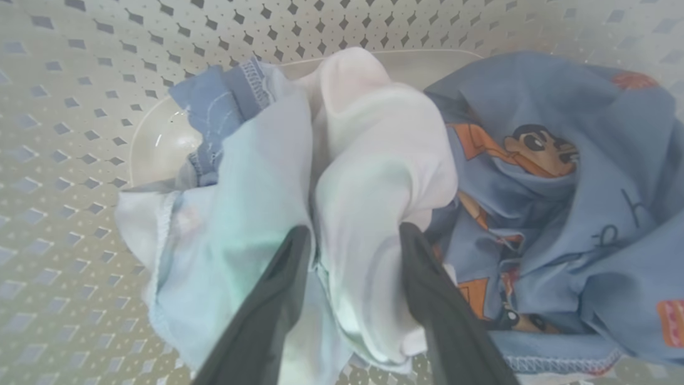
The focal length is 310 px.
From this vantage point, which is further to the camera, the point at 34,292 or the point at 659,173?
the point at 34,292

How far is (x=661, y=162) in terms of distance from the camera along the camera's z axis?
0.274ft

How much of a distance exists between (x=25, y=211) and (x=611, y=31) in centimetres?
21.0

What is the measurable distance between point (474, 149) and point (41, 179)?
0.154m

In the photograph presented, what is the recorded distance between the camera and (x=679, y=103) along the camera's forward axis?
94mm

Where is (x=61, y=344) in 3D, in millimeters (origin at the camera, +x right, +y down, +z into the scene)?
(-99, 54, 114)

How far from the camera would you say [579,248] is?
8.7 cm

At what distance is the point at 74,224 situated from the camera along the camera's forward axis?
12.2 cm

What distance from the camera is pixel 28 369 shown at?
0.344 feet

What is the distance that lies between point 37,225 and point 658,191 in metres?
0.201

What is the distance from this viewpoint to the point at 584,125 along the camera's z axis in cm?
10.0

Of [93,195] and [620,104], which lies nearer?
[620,104]

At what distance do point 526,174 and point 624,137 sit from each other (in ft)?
0.103

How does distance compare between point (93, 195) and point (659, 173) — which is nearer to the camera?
point (659, 173)

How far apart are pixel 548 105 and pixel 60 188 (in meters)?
0.181

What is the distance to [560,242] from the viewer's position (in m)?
0.088

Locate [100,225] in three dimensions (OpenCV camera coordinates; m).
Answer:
(-0.098, 0.013, 0.131)

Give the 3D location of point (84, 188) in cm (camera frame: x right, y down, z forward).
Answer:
(-9.8, -0.2, 12.3)

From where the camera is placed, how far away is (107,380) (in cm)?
12.6

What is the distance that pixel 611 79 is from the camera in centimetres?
10.0
